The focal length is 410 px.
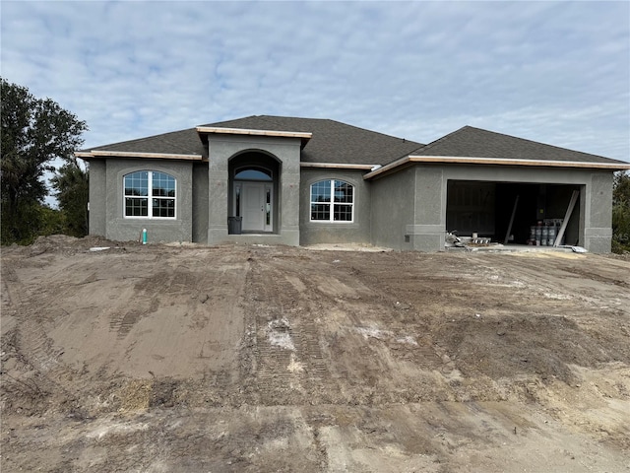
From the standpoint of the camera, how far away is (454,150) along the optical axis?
14.2m

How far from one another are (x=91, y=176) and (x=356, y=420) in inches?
598

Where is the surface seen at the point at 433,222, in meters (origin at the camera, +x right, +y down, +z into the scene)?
(3.96, -0.48, 13.84)

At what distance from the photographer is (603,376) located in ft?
17.7

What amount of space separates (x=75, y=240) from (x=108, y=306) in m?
9.37

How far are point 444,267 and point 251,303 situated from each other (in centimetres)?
573

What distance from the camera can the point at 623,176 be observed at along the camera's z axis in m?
30.9

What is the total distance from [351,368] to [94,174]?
14.3 metres

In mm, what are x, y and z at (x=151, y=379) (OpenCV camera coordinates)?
(-1931, 1688, 4887)

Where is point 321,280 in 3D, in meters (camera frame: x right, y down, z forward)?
(0.14, 0.94, 8.88)

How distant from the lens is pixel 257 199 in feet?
60.8

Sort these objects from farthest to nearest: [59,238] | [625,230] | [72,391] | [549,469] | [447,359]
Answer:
[625,230] > [59,238] > [447,359] > [72,391] > [549,469]

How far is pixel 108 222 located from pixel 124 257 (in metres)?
5.55

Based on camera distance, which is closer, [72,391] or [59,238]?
[72,391]

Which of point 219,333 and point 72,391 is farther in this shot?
point 219,333

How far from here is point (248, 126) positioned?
1575 cm

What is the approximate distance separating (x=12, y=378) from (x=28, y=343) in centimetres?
96

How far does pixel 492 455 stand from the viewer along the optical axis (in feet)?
11.8

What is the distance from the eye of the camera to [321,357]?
5.50 m

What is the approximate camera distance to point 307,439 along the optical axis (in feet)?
12.4

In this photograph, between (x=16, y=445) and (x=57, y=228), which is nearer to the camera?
(x=16, y=445)

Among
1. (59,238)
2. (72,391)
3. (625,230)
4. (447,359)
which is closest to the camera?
(72,391)

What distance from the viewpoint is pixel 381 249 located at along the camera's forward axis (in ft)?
49.7
